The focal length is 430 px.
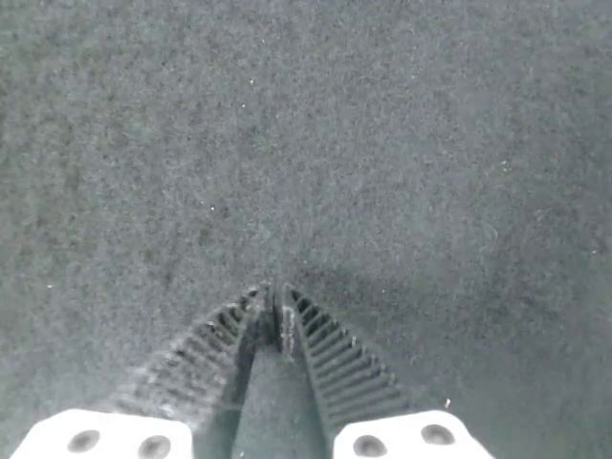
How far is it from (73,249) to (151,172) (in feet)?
0.113

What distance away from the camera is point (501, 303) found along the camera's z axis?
144mm

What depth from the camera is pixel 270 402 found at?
13.8 centimetres

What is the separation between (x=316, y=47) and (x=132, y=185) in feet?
0.254

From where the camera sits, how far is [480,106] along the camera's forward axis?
0.146 metres

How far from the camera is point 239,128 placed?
0.474ft

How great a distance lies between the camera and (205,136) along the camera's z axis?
0.146m

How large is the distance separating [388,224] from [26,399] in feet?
0.412

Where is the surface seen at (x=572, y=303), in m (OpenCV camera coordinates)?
(0.089, 0.026, 0.142)

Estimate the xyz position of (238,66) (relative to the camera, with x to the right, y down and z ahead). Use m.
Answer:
(-0.021, -0.053, 0.147)

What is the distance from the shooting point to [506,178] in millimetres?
146

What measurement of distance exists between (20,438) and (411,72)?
6.65 inches

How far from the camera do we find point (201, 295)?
13.6 cm

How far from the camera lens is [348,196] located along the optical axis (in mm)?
142

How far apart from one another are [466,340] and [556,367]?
0.030m

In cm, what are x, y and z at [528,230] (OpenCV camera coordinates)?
(7.6, 0.3, 14.6)

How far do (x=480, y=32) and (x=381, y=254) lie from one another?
3.24 inches

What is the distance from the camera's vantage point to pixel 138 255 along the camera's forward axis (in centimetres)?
13.8
